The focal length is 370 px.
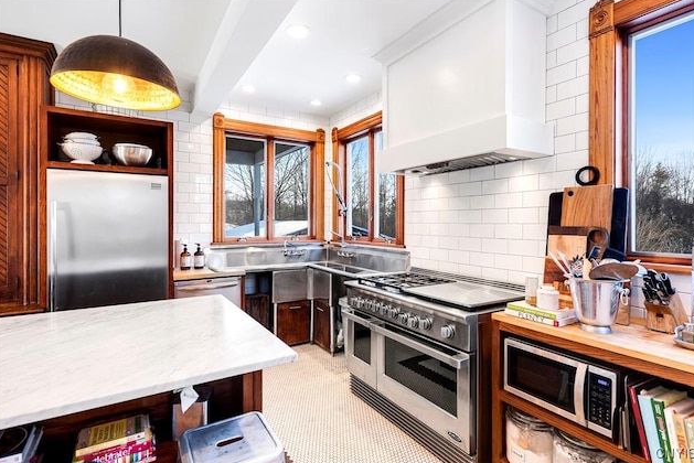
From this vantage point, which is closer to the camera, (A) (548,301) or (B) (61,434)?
(B) (61,434)

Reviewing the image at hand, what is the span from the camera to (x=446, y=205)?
9.56 feet

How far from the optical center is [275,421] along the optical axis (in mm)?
2458

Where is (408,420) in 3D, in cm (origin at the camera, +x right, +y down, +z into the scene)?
(39, 119, 230)

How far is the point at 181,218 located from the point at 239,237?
0.67 meters

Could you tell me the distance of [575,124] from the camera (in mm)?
2072

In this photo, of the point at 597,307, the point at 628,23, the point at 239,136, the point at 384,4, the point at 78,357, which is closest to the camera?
the point at 78,357

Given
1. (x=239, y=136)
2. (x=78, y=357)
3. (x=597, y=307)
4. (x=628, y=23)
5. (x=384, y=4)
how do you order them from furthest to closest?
(x=239, y=136) > (x=384, y=4) > (x=628, y=23) > (x=597, y=307) > (x=78, y=357)

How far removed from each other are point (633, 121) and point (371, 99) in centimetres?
242

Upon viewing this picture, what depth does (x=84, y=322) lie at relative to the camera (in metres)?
1.55

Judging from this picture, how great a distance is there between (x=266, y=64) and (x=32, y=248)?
226 centimetres

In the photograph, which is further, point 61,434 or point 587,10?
point 587,10

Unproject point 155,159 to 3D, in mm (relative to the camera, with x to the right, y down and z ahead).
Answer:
(-1765, -664, 3354)

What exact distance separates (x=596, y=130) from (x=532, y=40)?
663 mm

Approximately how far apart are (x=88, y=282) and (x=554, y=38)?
3586 mm

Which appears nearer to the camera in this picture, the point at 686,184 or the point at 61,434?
the point at 61,434

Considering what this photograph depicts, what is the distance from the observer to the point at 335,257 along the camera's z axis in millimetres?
4473

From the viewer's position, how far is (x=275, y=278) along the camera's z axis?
12.3ft

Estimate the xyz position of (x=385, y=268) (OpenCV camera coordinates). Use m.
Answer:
(0.38, 0.37, 3.63)

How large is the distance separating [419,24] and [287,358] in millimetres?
2318

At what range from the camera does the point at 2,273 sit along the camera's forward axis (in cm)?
257

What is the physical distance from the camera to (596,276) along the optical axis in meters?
1.57

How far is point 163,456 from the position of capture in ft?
3.87
